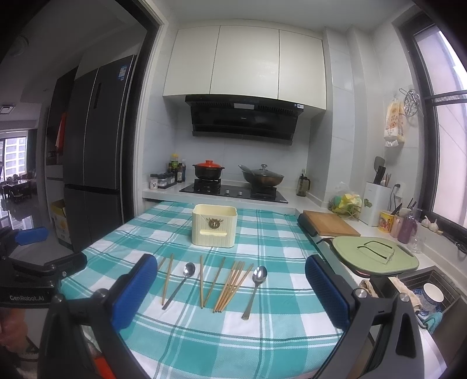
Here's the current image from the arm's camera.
In the real world, how wide is the red-lidded pot? Answer in a sentence.
Answer: The estimated width of the red-lidded pot is 7.9 inches.
the red-lidded pot vs the larger spoon at 188,270, which is further away
Answer in a sentence.
Answer: Of the two, the red-lidded pot and the larger spoon at 188,270, the farther is the red-lidded pot.
The cutting board at 328,224 is how far from the camera? Answer in a sentence.
Answer: The camera sees the cutting board at 328,224 at a depth of 28.2 inches.
